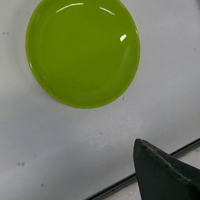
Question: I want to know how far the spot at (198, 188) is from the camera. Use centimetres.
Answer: 7.7 centimetres from the camera.

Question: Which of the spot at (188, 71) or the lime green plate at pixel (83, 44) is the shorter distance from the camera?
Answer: That's the lime green plate at pixel (83, 44).

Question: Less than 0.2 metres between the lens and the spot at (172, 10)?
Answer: No.

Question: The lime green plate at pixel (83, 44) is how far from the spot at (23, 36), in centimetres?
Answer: It's about 7.5 centimetres.

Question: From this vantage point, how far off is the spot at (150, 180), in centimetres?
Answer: It's about 11.7 centimetres away.

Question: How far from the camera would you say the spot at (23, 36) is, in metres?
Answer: 0.304 metres, roughly.

